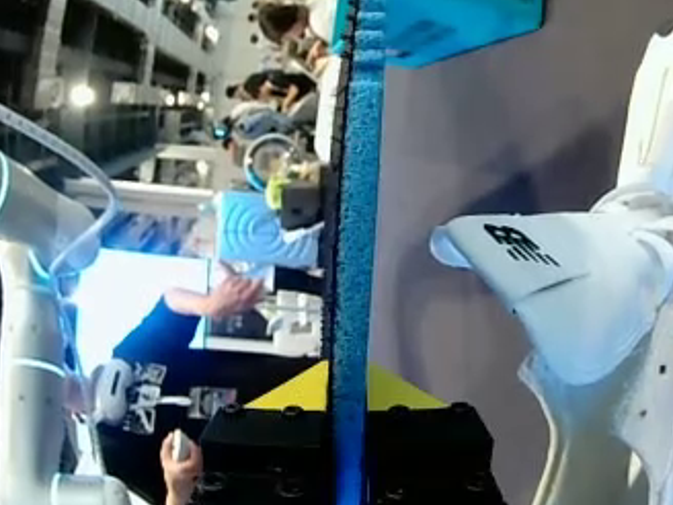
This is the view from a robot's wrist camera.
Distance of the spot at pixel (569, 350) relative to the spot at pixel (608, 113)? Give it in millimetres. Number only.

238

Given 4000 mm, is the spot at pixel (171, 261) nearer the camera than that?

Yes

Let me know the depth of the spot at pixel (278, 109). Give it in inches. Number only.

135.4

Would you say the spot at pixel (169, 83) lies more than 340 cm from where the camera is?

Yes

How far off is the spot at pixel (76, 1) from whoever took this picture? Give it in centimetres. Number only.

496.5

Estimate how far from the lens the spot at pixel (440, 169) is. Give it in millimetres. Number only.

550

